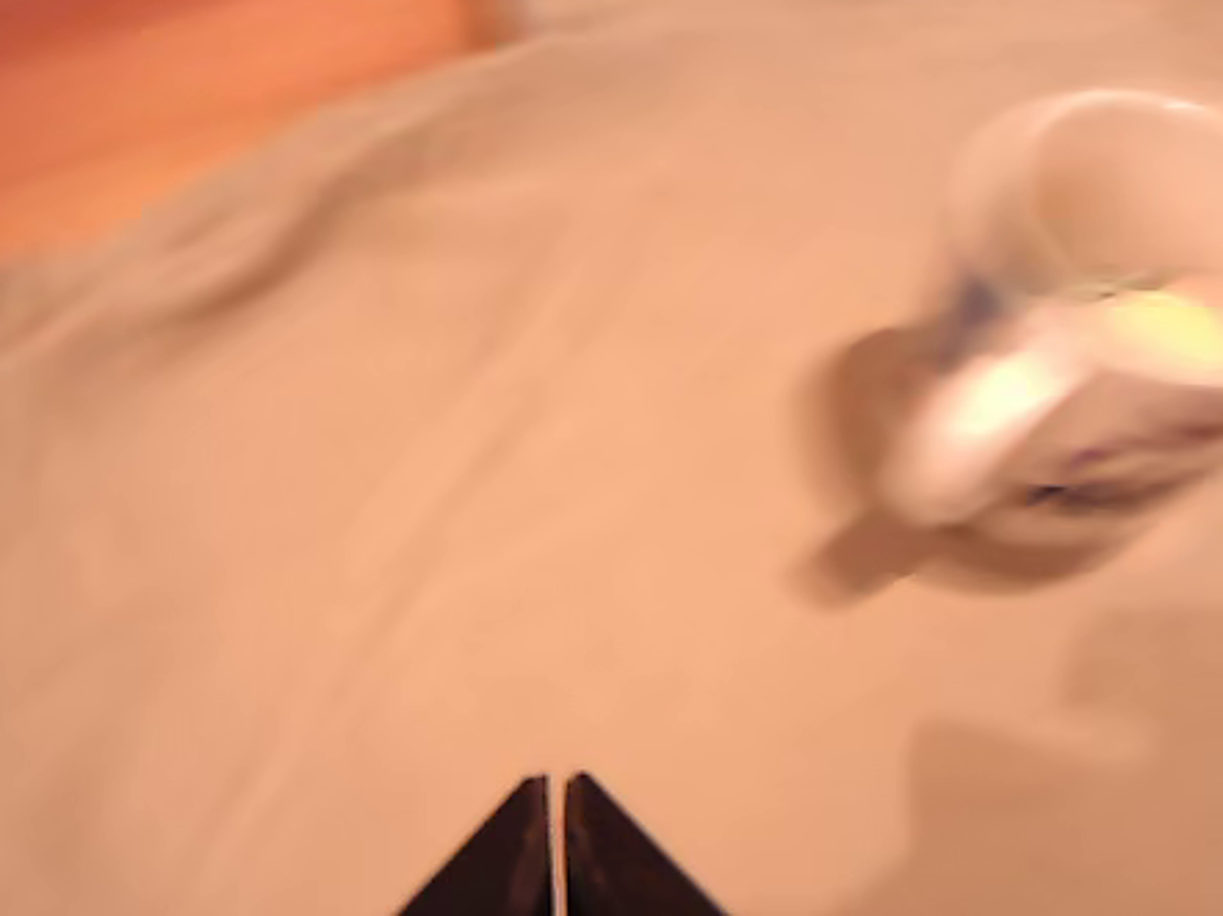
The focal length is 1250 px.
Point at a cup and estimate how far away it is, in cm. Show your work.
Position in the image: (1163, 291)
Opposite edges: (1104, 536), (1191, 102)
Span in pixels = √((1191 - 1104)² + (536 - 102)²) = 443 px
True span ≈ 9.9 cm
Depth = focal length × true span / span in pixels = 1250 × 9.9 / 443 = 27.9 cm
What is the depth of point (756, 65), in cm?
39.2
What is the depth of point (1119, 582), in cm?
30.8
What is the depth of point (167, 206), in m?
0.348
